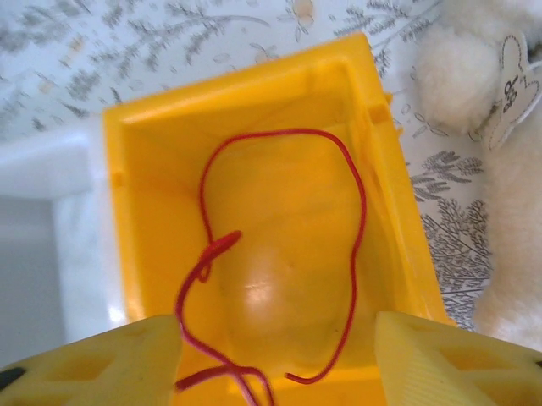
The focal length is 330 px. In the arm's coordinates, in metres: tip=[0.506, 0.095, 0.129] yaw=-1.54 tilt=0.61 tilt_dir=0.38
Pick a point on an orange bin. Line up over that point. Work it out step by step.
Orange bin: at (272, 304)
Spot straight below the gripper: (317, 285)
Gap right in the image ≈ -0.027 m
Gap up in the image ≈ -0.012 m
Image right, in the arm's axes = (cos(yaw), sin(yaw)) = (cos(-1.54), sin(-1.54)) = (0.031, -1.000)
Image up, in the arm's axes = (-sin(yaw), cos(yaw)) = (1.000, 0.031)
Move = gap right × image right + gap up × image up = -0.027 × (0.031, -1.000) + (-0.012) × (1.000, 0.031) = (-0.013, 0.027) m
New position = tip + move = (0.506, 0.095) + (-0.013, 0.027) = (0.493, 0.122) m
Length of the move = √((-0.013)² + 0.027²) = 0.030 m
Lined up before the move (within 0.02 m)? 0.030 ≥ 0.02, so no
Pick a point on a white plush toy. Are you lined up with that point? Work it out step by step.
White plush toy: at (458, 69)
Spot straight below the gripper: (317, 285)
Gap right in the image ≈ 0.075 m
Gap up in the image ≈ 0.105 m
Image right, in the arm's axes = (cos(yaw), sin(yaw)) = (cos(-1.54), sin(-1.54)) = (0.031, -1.000)
Image up, in the arm's axes = (-sin(yaw), cos(yaw)) = (1.000, 0.031)
Move = gap right × image right + gap up × image up = 0.075 × (0.031, -1.000) + 0.105 × (1.000, 0.031) = (0.107, -0.072) m
New position = tip + move = (0.506, 0.095) + (0.107, -0.072) = (0.613, 0.023) m
Length of the move = √(0.107² + (-0.072)²) = 0.129 m
Lined up (within 0.02 m)? 0.129 ≥ 0.02, so no
